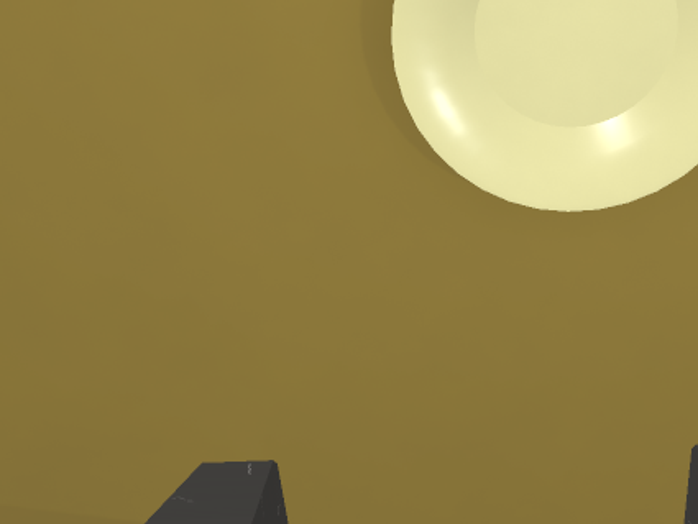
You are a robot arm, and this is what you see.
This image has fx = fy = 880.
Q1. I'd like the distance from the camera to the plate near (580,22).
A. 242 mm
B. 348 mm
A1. B. 348 mm

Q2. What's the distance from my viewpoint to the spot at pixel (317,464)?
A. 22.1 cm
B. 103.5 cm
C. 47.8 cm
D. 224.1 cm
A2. C. 47.8 cm

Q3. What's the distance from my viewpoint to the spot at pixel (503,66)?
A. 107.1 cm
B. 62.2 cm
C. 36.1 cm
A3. C. 36.1 cm

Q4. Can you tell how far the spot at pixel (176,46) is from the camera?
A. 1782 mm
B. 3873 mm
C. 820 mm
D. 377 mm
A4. D. 377 mm

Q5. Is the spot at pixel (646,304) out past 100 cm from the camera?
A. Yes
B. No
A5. B. No

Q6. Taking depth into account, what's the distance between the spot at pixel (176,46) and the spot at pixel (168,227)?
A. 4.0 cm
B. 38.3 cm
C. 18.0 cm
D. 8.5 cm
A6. D. 8.5 cm

